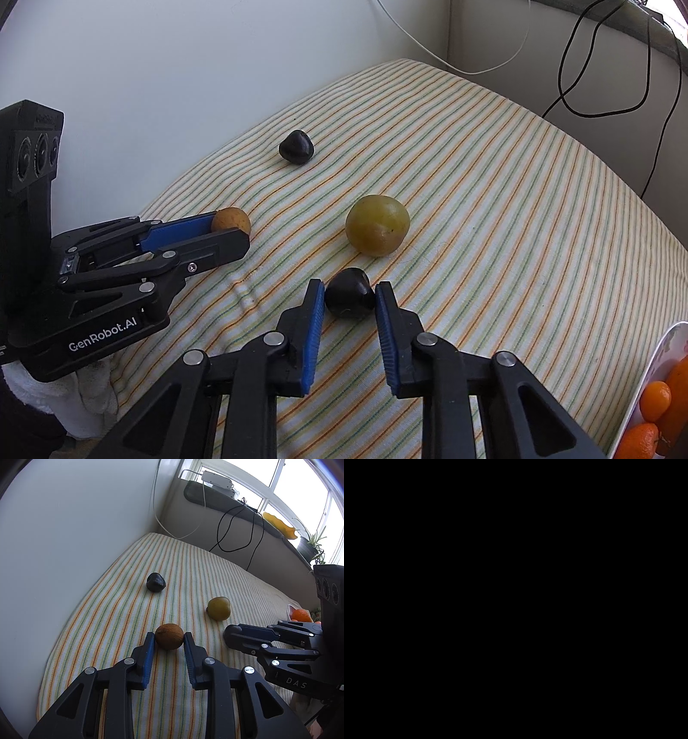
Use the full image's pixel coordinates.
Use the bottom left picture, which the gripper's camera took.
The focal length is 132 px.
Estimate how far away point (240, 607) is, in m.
0.210
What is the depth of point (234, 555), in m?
0.447
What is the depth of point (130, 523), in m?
0.191
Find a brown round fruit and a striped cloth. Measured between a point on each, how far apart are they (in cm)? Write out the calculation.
Brown round fruit: at (169, 636), depth ≈ 11.1 cm
Striped cloth: at (120, 609), depth ≈ 13.7 cm
Gap across the image ≈ 5.7 cm
Depth gap = 13.7 - 11.1 = 2.6 cm
Straight-line distance = √(gap across the image² + depth gap²) = √(5.7² + 2.6²) = 6.3 cm
